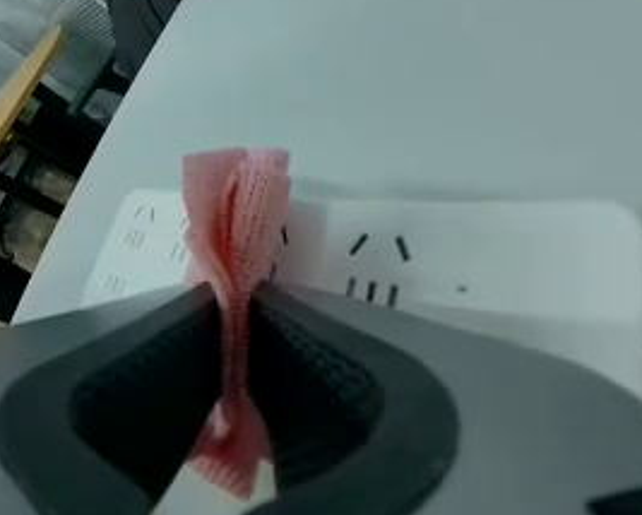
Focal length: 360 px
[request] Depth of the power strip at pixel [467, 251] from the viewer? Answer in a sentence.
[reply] The camera sees the power strip at pixel [467, 251] at a depth of 12.1 cm.
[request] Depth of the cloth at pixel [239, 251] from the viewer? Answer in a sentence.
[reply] The camera sees the cloth at pixel [239, 251] at a depth of 10.2 cm.
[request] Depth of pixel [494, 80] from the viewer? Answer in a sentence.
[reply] The camera sees pixel [494, 80] at a depth of 14.0 cm.
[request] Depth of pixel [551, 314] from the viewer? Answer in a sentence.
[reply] The camera sees pixel [551, 314] at a depth of 10.1 cm.
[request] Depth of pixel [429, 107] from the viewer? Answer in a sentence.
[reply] The camera sees pixel [429, 107] at a depth of 15.3 cm.
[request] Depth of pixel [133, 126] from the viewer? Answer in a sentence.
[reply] The camera sees pixel [133, 126] at a depth of 28.3 cm.
